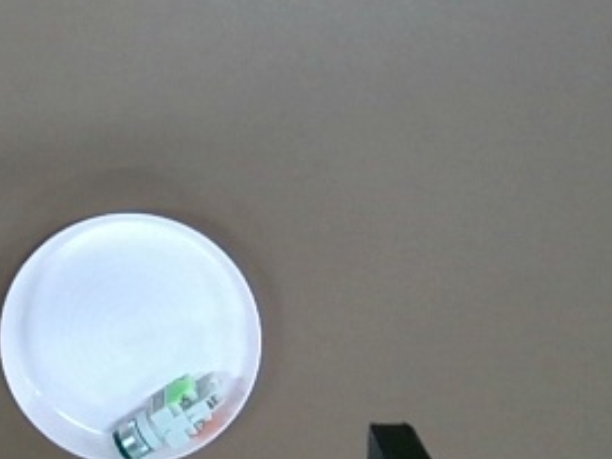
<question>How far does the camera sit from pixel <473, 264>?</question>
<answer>654 mm</answer>
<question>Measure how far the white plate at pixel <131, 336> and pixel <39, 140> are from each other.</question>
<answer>156 mm</answer>
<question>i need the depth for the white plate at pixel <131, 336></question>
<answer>628 mm</answer>
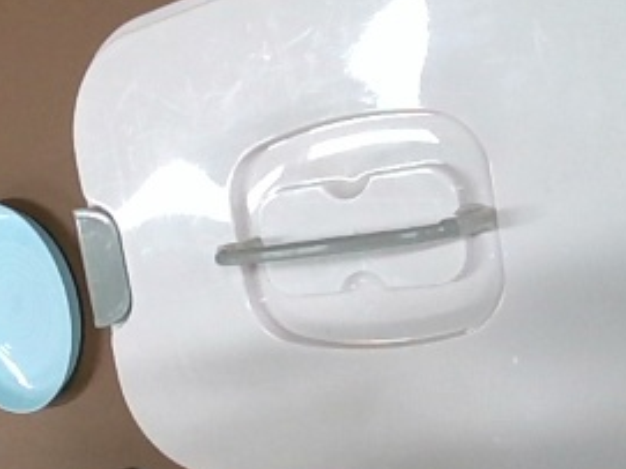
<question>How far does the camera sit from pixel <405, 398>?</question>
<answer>390 mm</answer>
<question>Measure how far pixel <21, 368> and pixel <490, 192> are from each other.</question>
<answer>522 mm</answer>
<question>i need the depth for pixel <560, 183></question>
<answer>339 mm</answer>
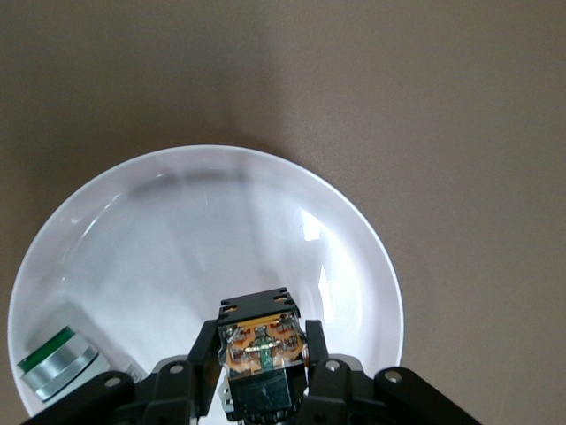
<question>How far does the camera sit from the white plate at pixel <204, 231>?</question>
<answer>170 mm</answer>
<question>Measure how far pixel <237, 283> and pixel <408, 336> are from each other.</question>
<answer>101 mm</answer>
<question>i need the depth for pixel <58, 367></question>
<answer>148 mm</answer>
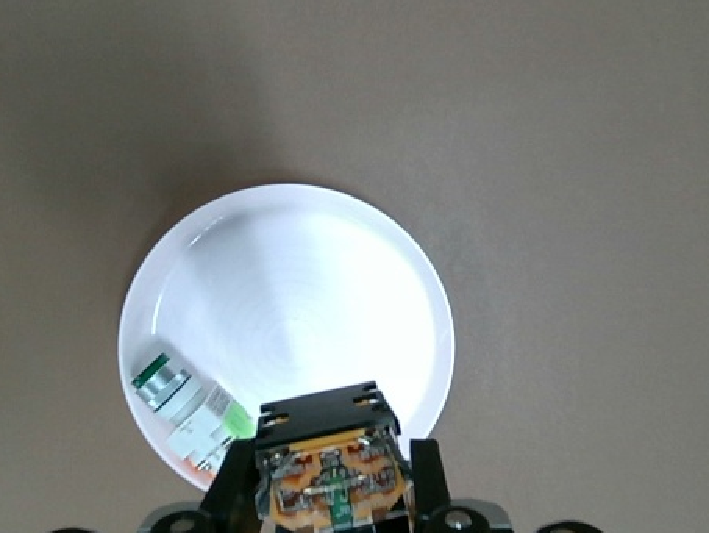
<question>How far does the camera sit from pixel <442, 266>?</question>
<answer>354 mm</answer>
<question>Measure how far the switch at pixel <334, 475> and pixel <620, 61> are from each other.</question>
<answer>307 mm</answer>
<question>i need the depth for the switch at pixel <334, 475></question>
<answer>144 mm</answer>
